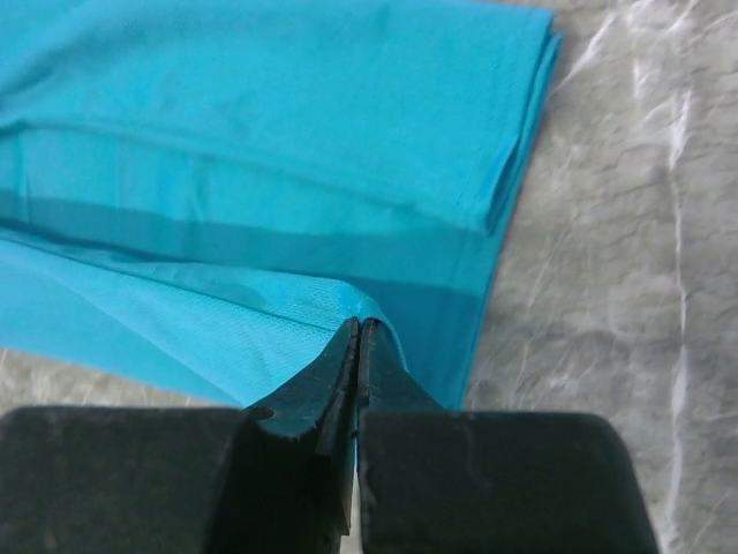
Tell me: the layered shirt at column 287, row 137 or point column 647, row 376, which is nearer the camera? -> Point column 647, row 376
Which is at a greater distance from the camera, point column 167, row 259 or point column 716, row 199? -> Point column 167, row 259
For this image, is point column 288, row 231 less than 10cm away from the camera? Yes or no? -> No
How far apart, point to point, are the layered shirt at column 287, row 137 and point column 167, row 259, in cm? Round it. -> ~10cm
Please report the distance between the lens and point column 155, row 271. [cm] Round it. -> ~24cm
Report the point-to-point distance between point column 240, row 204 and point column 155, row 271. [cm] Round it. -> ~6cm
